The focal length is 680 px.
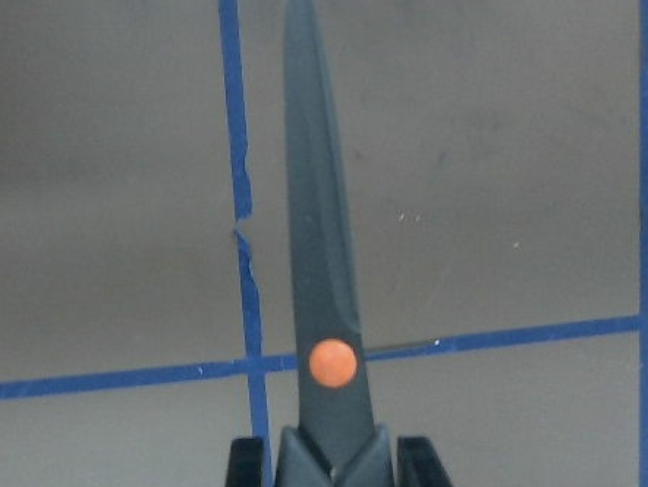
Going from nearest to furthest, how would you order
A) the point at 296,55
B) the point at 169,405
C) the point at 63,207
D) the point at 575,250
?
the point at 296,55
the point at 63,207
the point at 169,405
the point at 575,250

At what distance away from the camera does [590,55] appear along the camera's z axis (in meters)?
0.397

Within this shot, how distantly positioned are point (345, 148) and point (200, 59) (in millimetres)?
93

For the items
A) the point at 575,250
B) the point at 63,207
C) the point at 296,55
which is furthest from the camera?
the point at 575,250

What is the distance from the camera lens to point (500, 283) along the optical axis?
1.339 feet

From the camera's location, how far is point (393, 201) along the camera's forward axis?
0.390 m

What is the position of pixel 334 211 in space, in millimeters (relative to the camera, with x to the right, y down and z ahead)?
(3, -8, 163)

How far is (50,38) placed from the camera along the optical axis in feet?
1.136

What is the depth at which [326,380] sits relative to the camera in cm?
15.6

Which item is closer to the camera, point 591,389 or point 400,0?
point 400,0

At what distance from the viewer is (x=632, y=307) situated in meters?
0.424

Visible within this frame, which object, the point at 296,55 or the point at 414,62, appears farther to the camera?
the point at 414,62

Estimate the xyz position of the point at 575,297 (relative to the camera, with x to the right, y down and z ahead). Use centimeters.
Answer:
(14.9, 3.2, 41.7)

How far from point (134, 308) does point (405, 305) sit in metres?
0.155

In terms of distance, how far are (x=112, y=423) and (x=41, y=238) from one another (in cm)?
11.2

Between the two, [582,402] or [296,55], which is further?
[582,402]

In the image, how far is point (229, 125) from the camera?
368 millimetres

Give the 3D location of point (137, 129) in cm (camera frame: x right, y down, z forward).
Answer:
(-10.1, -6.1, 36.0)

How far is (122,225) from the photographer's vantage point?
1.201 feet

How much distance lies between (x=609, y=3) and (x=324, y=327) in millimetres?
326

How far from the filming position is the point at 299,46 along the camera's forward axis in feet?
0.758

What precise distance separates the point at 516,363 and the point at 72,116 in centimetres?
29.2

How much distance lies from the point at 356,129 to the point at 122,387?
0.643ft
